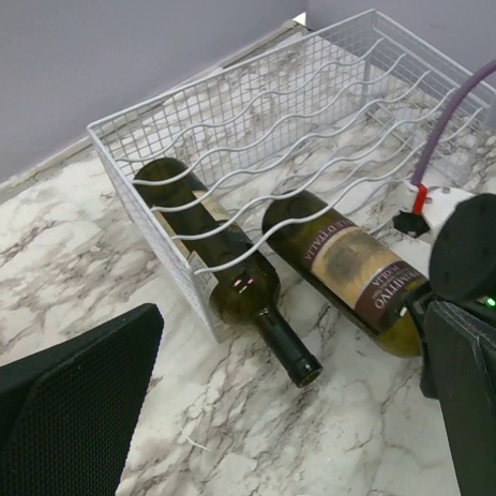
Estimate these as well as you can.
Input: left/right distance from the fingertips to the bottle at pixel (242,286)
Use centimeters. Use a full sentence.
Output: The side-to-side move that centers the gripper on the bottle at pixel (242,286) is 6 centimeters to the left.
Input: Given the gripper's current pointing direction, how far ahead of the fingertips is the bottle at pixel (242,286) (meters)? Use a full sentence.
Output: The fingertips would draw even with the bottle at pixel (242,286) after a forward move of 0.18 meters.
